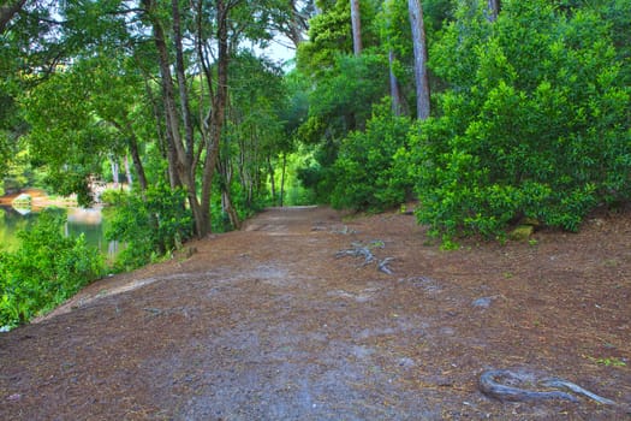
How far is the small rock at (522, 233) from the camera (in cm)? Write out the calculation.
Edges: (510, 232), (534, 232)
True size ≈ 32.7 cm
Size in the image = 534 − 510 = 24 px
Focal length ≈ 430 px
Distance = focal length × true size ÷ size in the image = 430 × 32.7 ÷ 24 = 585.9 cm
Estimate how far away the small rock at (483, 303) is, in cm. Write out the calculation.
Edges: (472, 302), (492, 302)
True size ≈ 19.1 cm
Size in the image = 492 − 472 = 20 px
Distance = focal length × true size ÷ size in the image = 430 × 19.1 ÷ 20 = 410.6 cm
